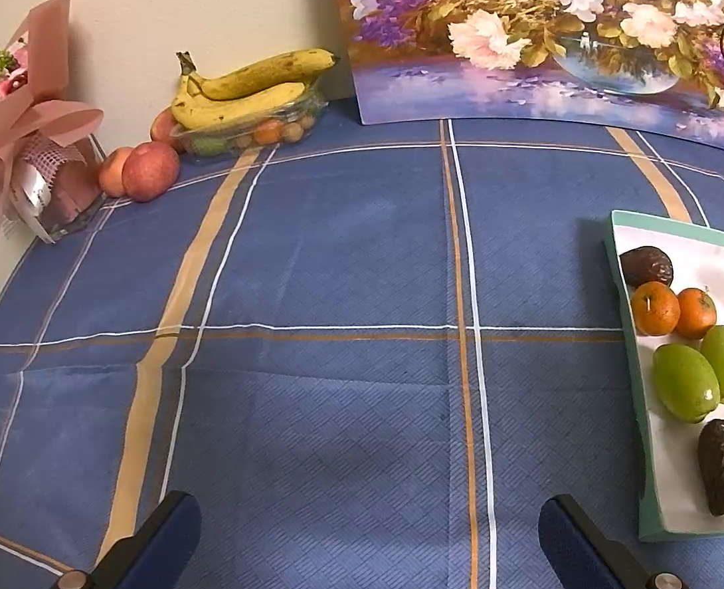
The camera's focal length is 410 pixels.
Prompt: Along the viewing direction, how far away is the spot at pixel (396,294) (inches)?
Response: About 11.0 inches from the camera.

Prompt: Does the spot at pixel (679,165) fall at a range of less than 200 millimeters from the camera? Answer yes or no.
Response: No.

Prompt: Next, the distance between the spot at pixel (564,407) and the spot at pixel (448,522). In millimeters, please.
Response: roughly 95 millimeters

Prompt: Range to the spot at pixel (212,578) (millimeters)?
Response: I'd estimate 175 millimeters.

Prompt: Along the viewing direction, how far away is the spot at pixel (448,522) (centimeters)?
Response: Maybe 17.9 centimeters.

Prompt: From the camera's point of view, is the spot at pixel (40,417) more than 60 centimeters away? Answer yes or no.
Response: No.

